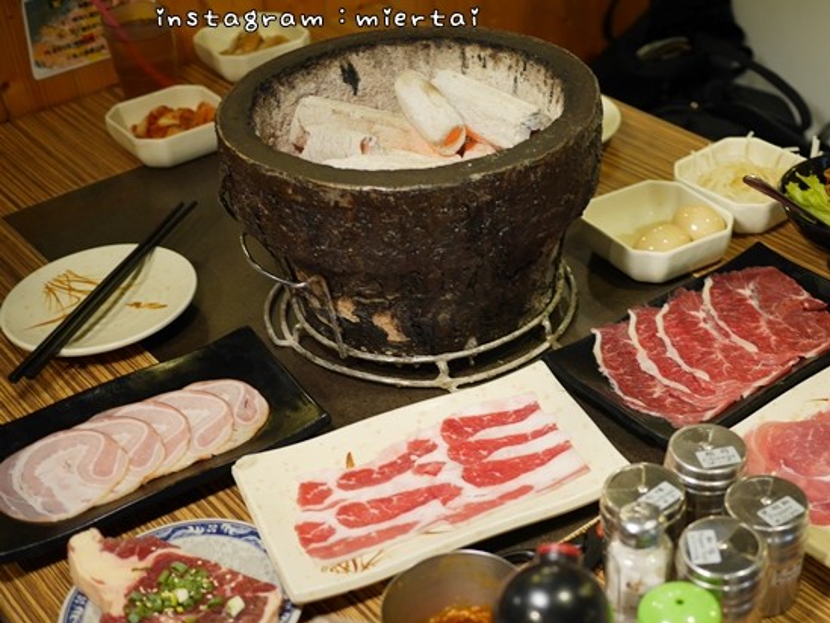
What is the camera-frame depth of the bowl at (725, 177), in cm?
119.2
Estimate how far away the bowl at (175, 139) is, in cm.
133.1
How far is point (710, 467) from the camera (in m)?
0.800
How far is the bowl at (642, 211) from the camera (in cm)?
113.1
